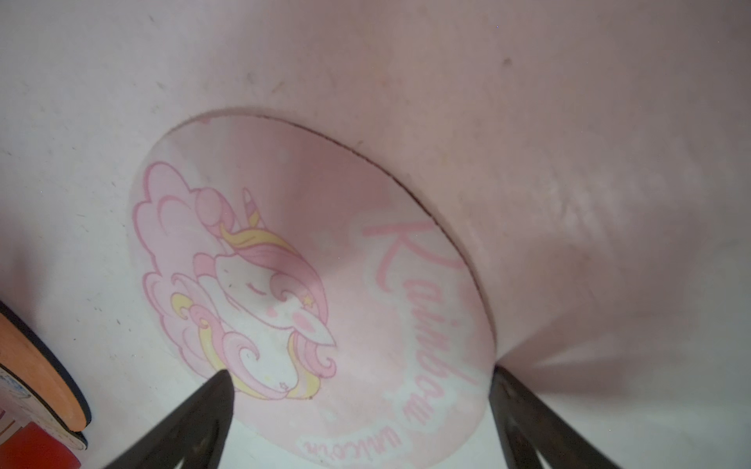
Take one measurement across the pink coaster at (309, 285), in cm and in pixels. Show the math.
Actual size ≈ 16.9 cm
Opposite edges: (163, 138), (457, 448)
Apparent size = √((457 − 163)² + (448 − 138)²) = 427 px
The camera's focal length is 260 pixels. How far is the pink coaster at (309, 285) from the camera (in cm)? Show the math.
Depth = focal length × actual size ÷ apparent size = 260 × 16.9 ÷ 427 = 10.3 cm
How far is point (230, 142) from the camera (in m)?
0.09
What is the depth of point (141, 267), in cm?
14.2
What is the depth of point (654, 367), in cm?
7.5
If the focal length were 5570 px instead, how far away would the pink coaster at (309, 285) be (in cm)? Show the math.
Depth = focal length × actual size ÷ apparent size = 5570 × 16.9 ÷ 427 = 220.5 cm
